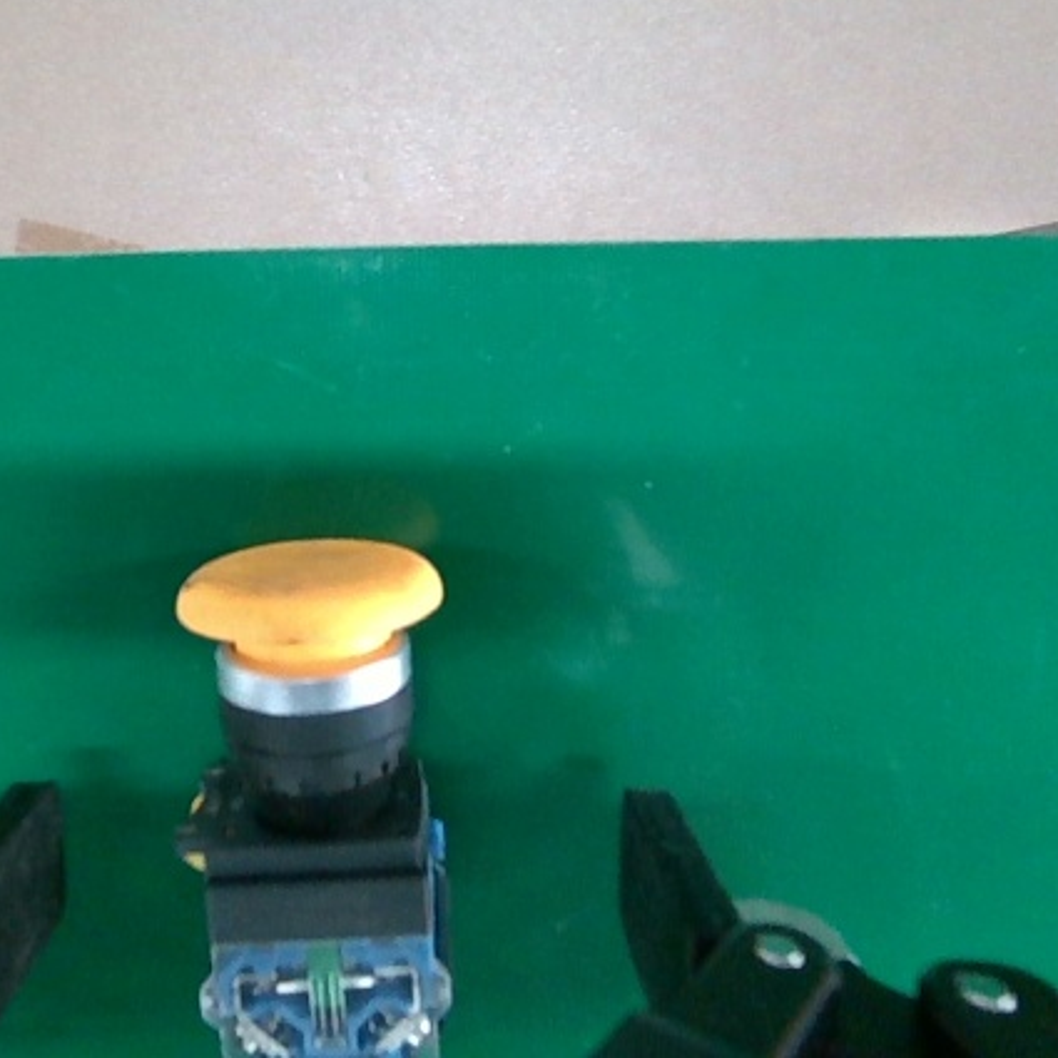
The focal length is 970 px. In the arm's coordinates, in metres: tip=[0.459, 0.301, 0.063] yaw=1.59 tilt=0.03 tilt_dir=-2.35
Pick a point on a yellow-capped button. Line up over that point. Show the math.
Yellow-capped button: pixel (312, 723)
Where the gripper would land: (351, 815)
Gap right in the image ~ -0.003 m
Gap up in the image ~ 0.026 m
Image right, in the arm's axes = (cos(yaw), sin(yaw)) = (cos(1.59), sin(1.59)) = (-0.019, 1.000)
Image up, in the arm's axes = (-sin(yaw), cos(yaw)) = (-1.000, -0.019)
Move = gap right * image right + gap up * image up = -0.003 * (-0.019, 1.000) + 0.026 * (-1.000, -0.019) = (-0.026, -0.003) m
New position = tip + move = (0.459, 0.301) + (-0.026, -0.003) = (0.433, 0.298) m
Distance to move = sqrt((-0.026)**2 + (-0.003)**2) = 0.026 m
Lined up before moving (within 0.02 m)? 0.026 >= 0.02, so no
